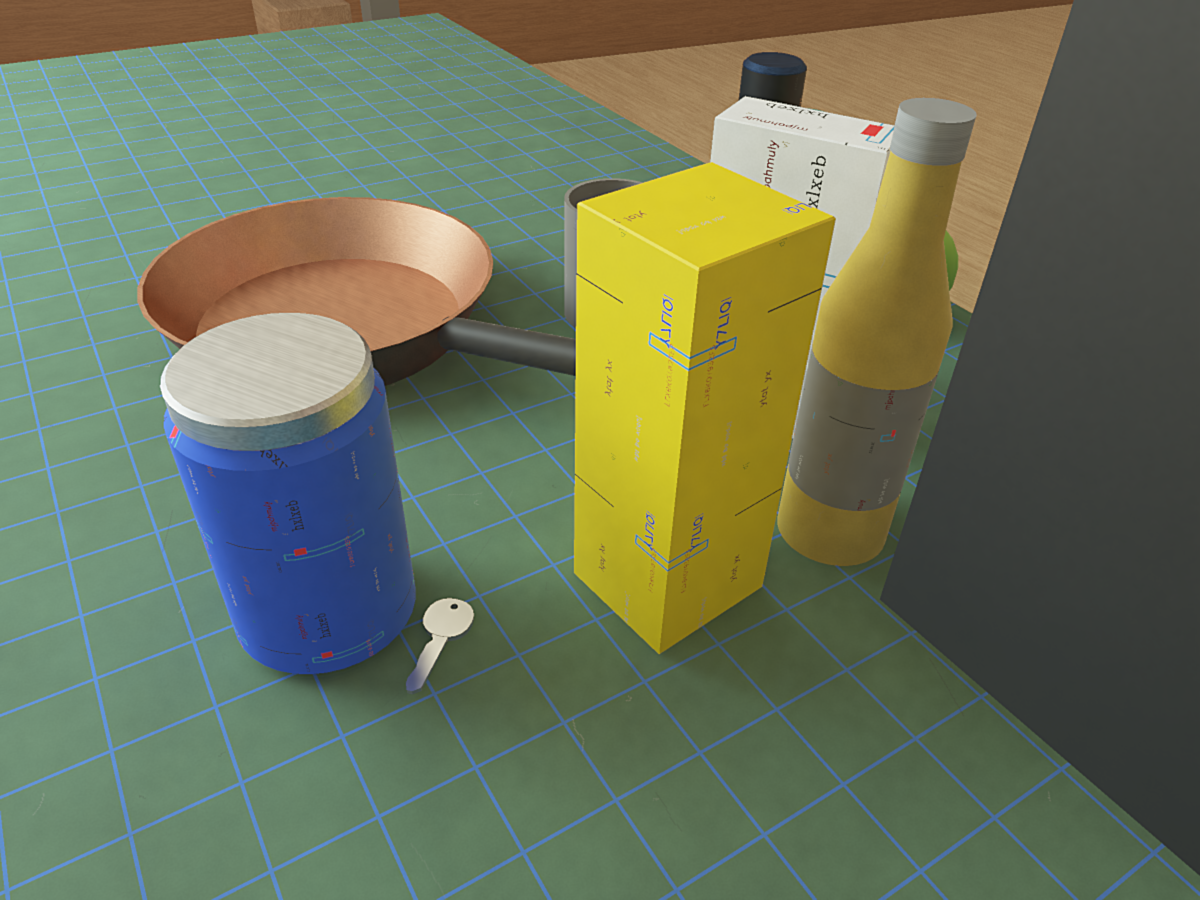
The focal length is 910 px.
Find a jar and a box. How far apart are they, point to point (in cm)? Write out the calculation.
Jar: pixel (293, 487), depth ≈ 34.7 cm
Box: pixel (688, 388), depth ≈ 33.8 cm
Offset in the image plane ≈ 15.5 cm
Depth offset = 34.7 - 33.8 = 0.9 cm
Total distance = sqrt(offset in the image plane^2 + depth offset^2) = sqrt(15.5^2 + 0.9^2) = 15.5 cm
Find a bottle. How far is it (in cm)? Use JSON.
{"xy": [877, 349], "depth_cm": 40.1}
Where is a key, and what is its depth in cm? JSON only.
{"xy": [441, 632], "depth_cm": 43.9}
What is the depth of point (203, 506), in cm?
36.0
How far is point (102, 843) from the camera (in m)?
0.357
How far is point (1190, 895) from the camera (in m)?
0.351
